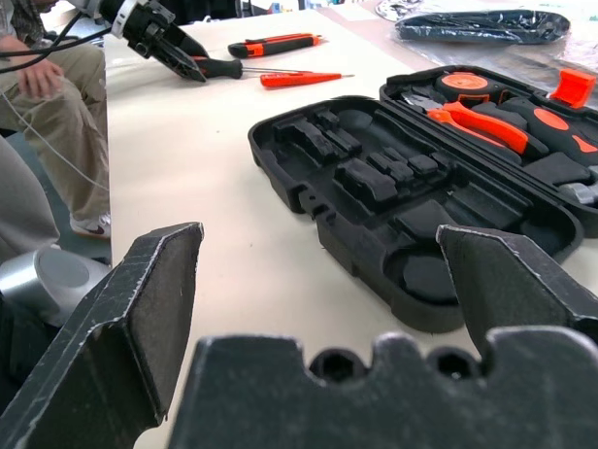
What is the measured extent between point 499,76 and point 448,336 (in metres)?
0.32

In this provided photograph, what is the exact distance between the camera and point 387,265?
0.23m

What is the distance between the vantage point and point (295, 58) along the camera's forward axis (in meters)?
0.56

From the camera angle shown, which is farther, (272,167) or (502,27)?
(502,27)

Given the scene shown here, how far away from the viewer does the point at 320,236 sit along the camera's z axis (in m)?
0.26

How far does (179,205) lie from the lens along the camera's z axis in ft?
1.03

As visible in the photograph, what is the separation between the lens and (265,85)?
1.547 ft

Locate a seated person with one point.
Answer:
(39, 81)

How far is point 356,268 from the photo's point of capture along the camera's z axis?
0.23m

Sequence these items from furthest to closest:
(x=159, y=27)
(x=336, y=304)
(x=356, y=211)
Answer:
(x=159, y=27) > (x=356, y=211) > (x=336, y=304)

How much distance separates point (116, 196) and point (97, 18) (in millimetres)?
292

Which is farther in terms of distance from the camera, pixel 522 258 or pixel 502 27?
pixel 502 27

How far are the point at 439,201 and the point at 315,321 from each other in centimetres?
12.8

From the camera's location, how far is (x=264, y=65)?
54.0cm

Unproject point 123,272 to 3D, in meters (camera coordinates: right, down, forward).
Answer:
(-0.031, 0.008, 0.066)

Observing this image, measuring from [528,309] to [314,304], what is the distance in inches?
6.97

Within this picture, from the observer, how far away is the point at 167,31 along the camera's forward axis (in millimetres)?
470

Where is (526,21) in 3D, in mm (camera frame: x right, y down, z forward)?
(300, -267, 504)
